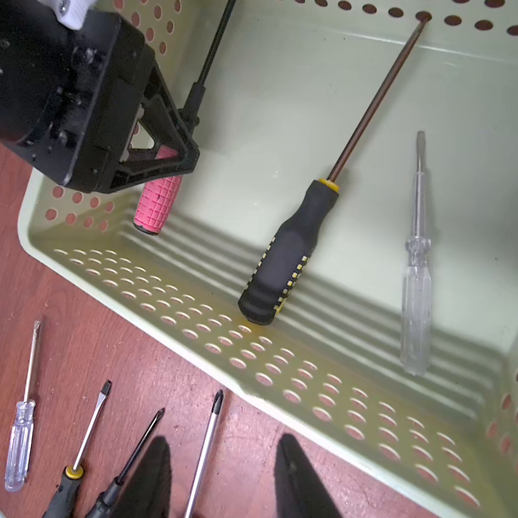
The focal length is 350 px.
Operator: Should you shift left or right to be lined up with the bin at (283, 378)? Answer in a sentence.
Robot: Compared with the jaws, the bin at (283, 378) is off to the right.
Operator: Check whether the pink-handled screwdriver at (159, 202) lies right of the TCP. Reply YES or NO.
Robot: NO
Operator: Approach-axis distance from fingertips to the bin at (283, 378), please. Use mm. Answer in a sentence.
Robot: The forward offset of the bin at (283, 378) from the gripper's fingertips along the approach axis is 71 millimetres.
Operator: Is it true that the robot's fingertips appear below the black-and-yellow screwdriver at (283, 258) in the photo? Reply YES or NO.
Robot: YES.
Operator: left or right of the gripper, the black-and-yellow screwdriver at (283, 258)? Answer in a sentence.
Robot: To center on the black-and-yellow screwdriver at (283, 258), the arm must translate right.
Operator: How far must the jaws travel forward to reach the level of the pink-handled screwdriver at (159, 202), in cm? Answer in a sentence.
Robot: The along-axis distance from the fingertips to the pink-handled screwdriver at (159, 202) works out to 17.2 centimetres.
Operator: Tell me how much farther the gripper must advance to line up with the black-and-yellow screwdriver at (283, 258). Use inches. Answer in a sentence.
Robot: The axial distance from the jaws to the black-and-yellow screwdriver at (283, 258) is 5.0 inches.
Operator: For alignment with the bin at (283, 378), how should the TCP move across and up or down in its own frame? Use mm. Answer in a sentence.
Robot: To line the gripper up with the bin at (283, 378) in its own frame, it should move 26 millimetres right and 42 millimetres down.
